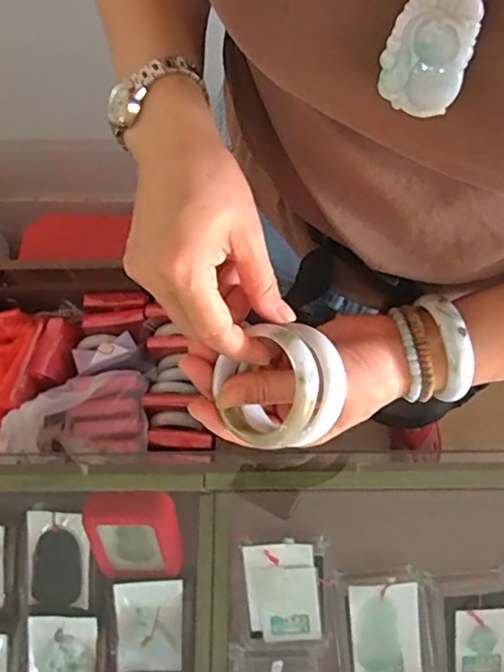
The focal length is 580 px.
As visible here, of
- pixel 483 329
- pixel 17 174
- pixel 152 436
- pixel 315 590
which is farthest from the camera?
pixel 17 174

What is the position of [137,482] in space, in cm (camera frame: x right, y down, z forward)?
(-8.7, 11.2, 45.1)

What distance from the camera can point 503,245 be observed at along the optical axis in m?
0.32

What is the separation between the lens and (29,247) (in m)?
0.94

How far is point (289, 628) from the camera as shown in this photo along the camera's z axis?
0.47 meters

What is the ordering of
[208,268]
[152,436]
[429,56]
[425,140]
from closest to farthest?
[429,56], [425,140], [208,268], [152,436]

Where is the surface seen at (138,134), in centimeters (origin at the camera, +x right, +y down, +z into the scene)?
(-6.2, -11.1, 32.2)

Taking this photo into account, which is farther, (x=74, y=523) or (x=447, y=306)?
(x=74, y=523)

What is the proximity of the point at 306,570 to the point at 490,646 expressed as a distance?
0.16m

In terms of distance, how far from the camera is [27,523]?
0.49 m

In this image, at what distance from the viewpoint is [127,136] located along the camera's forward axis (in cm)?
32.9

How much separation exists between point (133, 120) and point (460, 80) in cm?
18.6

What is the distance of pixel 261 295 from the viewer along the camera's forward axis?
32.9 centimetres

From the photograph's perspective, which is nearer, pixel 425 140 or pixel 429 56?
pixel 429 56

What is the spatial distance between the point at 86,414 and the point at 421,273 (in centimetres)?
46.4

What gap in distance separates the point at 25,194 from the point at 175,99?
0.83 meters

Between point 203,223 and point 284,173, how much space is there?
7.2cm

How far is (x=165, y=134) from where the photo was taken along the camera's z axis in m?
0.31

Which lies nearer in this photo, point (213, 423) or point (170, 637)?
point (213, 423)

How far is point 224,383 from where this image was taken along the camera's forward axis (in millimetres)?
343

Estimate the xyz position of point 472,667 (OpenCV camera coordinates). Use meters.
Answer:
(0.177, 0.266, 0.454)

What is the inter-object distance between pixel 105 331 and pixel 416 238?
1.625ft

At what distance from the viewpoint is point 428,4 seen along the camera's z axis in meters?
0.19
